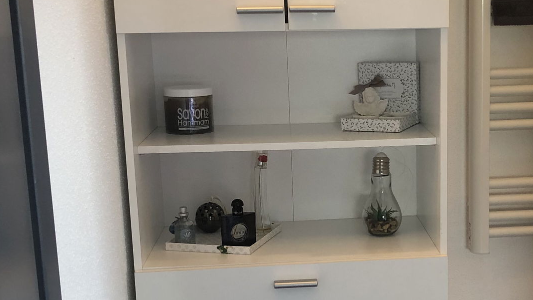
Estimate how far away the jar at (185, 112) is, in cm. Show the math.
Opposite edges: (164, 109), (212, 109)
Actual size ≈ 10.4 cm
Size in pixels = 212 - 164 = 48 px
Focal length ≈ 860 px
Distance = focal length * actual size / size in pixels = 860 * 10.4 / 48 = 186.3 cm
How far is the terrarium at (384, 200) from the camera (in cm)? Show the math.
Opposite edges: (373, 157), (391, 236)
Actual size ≈ 17.4 cm
Size in pixels = sqrt((391 - 373)^2 + (236 - 157)^2) = 81 px
Distance = focal length * actual size / size in pixels = 860 * 17.4 / 81 = 184.7 cm
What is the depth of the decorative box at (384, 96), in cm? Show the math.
Opposite edges: (340, 119), (419, 118)
Actual size ≈ 17.1 cm
Size in pixels = sqrt((419 - 340)^2 + (119 - 118)^2) = 79 px
Distance = focal length * actual size / size in pixels = 860 * 17.1 / 79 = 186.2 cm
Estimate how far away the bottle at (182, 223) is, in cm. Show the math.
Opposite edges: (182, 206), (182, 243)
Actual size ≈ 7.6 cm
Size in pixels = 243 - 206 = 37 px
Distance = focal length * actual size / size in pixels = 860 * 7.6 / 37 = 176.6 cm
